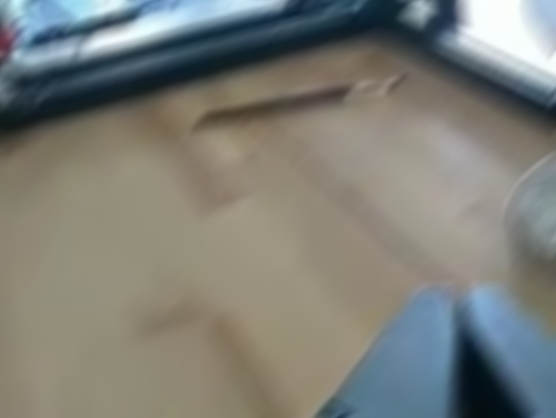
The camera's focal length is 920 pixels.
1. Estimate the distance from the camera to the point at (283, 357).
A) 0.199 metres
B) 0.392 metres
B
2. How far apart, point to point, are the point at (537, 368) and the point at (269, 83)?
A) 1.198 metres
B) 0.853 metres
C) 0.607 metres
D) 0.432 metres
C
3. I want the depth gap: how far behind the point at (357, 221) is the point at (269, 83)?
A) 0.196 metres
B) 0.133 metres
A
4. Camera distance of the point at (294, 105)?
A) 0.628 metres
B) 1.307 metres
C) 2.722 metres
A
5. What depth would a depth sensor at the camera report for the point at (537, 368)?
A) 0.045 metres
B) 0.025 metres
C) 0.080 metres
C
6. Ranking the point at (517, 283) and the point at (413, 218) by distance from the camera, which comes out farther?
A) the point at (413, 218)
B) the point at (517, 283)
A
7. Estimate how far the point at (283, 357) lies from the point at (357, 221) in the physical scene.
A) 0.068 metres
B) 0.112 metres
B
